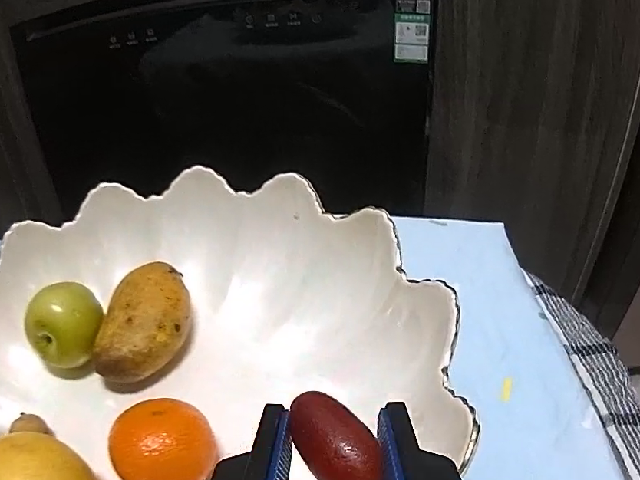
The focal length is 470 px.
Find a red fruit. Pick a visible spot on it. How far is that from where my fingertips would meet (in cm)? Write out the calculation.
Where the fingertips would meet: at (336, 423), depth ≈ 12.9 cm
Red fruit: at (335, 446), depth ≈ 10.4 cm
Forward = object depth − fingertip depth = 10.4 − 12.9 = -2.5 cm
Right of the fingertips ≈ 0.0 cm
Down from the fingertips ≈ -0.1 cm
Total distance = √(forward² + right² + down²) = √((-2.5)² + 0.0² + (-0.1)²) = 2.5 cm
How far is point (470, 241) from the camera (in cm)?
31.9
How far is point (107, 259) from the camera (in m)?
0.28
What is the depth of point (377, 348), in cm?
22.1
